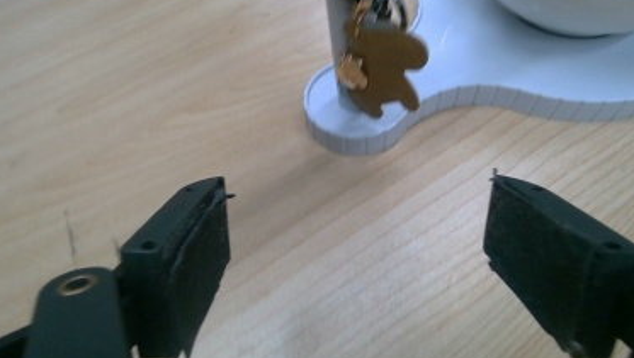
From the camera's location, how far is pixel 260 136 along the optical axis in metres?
0.21

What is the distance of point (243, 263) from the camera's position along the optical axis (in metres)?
0.17

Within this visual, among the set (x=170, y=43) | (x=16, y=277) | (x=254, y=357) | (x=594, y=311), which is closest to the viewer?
(x=594, y=311)

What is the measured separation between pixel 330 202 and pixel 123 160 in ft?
0.41

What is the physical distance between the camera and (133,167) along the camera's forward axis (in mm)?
208

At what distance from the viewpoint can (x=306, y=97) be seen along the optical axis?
0.665 ft

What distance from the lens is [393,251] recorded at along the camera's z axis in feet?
0.56

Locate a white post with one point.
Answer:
[340, 43]

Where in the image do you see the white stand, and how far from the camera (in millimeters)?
[502, 68], 201 millimeters

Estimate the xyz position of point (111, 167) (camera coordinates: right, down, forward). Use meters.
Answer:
(-0.118, -0.007, 0.210)

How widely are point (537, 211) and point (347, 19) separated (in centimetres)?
10.3

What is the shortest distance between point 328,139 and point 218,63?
0.10m

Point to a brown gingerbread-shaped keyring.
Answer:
(383,65)

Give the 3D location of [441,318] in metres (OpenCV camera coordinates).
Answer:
(0.052, 0.058, 0.153)

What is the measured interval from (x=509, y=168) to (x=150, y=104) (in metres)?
0.21

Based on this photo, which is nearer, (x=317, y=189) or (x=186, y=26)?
(x=317, y=189)

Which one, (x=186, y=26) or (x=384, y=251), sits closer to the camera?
(x=384, y=251)

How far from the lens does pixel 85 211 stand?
0.20 m

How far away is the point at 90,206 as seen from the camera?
19.8 centimetres

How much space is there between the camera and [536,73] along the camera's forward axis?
197 mm
